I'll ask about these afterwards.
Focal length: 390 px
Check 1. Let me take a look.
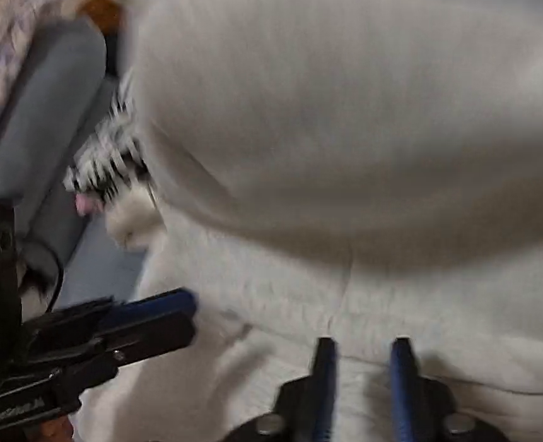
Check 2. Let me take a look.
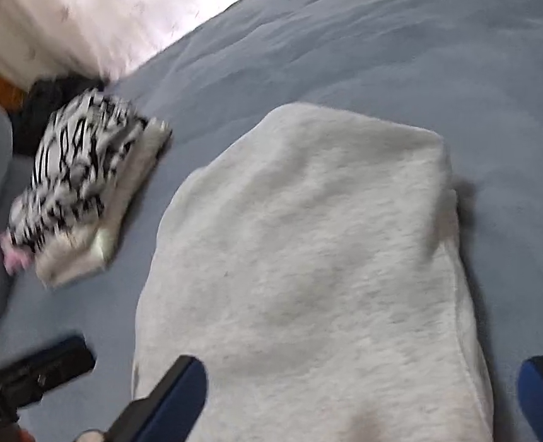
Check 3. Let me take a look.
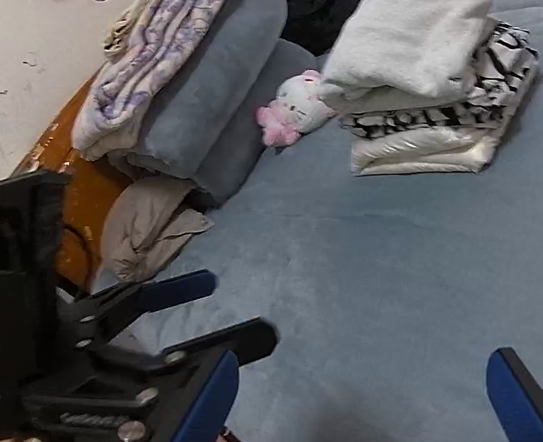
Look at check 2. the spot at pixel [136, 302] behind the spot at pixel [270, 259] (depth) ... 10.3 inches
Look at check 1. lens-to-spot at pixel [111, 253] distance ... 24.8 inches
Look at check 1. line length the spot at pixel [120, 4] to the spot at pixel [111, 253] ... 50.7 inches
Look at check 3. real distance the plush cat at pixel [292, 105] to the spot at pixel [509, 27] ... 22.4 inches
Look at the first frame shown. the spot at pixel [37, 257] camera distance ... 33.4 inches
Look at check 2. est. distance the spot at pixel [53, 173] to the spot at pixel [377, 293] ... 27.3 inches
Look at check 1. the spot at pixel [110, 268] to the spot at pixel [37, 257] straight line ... 16.6 inches
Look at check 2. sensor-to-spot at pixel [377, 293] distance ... 7.9 inches
